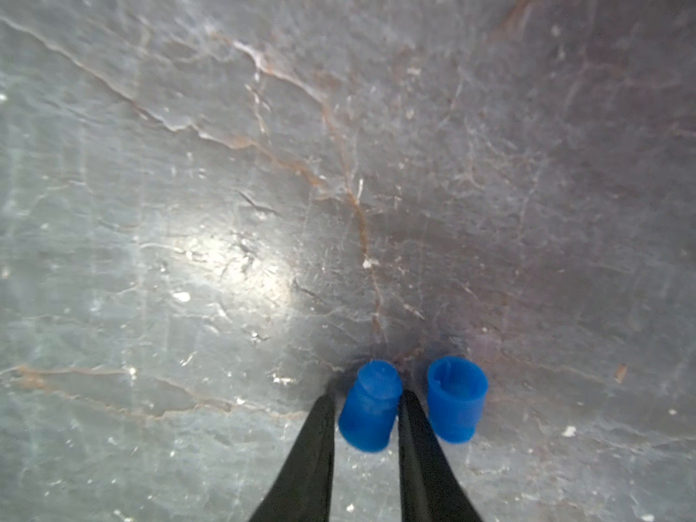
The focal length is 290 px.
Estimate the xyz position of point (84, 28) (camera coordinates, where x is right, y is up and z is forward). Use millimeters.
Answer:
(-63, 52, 72)

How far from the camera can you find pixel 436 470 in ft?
0.224

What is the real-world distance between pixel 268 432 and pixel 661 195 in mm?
137

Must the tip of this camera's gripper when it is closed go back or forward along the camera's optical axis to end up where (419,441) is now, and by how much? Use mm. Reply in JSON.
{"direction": "back", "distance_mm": 20}

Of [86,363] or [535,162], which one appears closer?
[535,162]

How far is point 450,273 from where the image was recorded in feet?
0.273

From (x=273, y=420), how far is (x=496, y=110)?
113 millimetres

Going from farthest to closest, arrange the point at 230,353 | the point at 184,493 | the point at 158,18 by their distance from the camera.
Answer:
the point at 184,493
the point at 230,353
the point at 158,18

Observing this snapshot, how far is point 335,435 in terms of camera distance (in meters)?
0.105

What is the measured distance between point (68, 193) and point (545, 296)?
0.139m

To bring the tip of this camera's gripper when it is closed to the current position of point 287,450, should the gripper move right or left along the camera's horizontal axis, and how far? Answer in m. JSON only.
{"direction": "left", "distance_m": 0.027}

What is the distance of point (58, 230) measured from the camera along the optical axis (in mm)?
89

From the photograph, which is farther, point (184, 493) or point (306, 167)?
point (184, 493)

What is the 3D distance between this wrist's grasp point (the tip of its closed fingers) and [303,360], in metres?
0.027

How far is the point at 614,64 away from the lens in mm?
64

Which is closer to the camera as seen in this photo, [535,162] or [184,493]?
[535,162]

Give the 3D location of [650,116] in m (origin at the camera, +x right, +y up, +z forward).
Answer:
(0.074, 0.033, 0.067)

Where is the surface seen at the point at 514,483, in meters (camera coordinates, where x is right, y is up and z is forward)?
(0.061, -0.076, 0.106)

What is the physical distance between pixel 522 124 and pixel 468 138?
0.013 metres

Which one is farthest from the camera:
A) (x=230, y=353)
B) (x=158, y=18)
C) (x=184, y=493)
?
(x=184, y=493)

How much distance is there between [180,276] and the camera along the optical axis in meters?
0.091

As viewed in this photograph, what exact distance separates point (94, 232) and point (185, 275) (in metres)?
0.028

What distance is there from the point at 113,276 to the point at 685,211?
163 millimetres

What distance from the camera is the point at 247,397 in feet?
0.338

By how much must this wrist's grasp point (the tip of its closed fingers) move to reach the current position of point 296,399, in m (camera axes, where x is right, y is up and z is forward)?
(-0.023, 0.004, 0.006)

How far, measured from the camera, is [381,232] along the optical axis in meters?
0.081

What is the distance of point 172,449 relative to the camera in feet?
0.372
